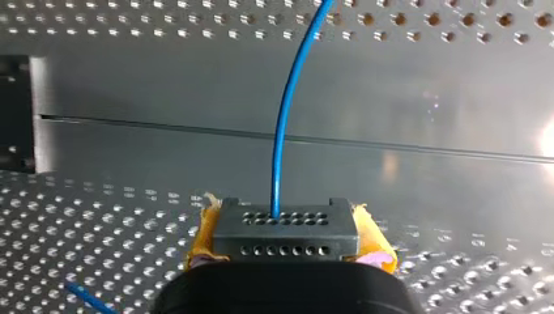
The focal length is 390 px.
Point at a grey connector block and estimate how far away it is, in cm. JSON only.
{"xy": [312, 234], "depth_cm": 11.5}
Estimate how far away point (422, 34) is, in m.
0.24
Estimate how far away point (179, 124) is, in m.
0.30
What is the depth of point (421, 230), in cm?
26.2
